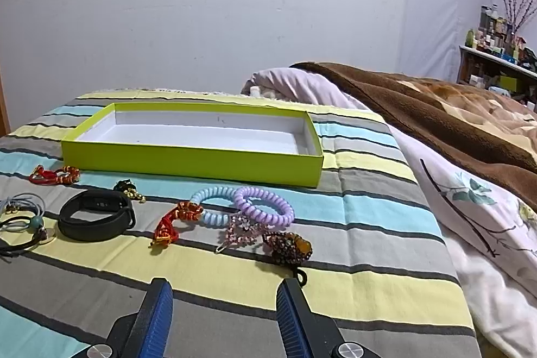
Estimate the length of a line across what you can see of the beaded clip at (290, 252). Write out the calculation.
True size ≈ 2.5 cm
Opposite edges: (279, 265), (303, 238)
Apparent size = √((303 - 279)² + (265 - 238)²) = 36 px
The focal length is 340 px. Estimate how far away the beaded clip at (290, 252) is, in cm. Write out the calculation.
Depth = focal length × true size / apparent size = 340 × 2.5 / 36 = 23.6 cm
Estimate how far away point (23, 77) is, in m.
1.196
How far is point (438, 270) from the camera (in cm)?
22.1
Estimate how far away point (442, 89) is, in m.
0.848
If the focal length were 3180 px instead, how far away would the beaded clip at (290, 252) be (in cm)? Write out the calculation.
Depth = focal length × true size / apparent size = 3180 × 2.5 / 36 = 220.8 cm
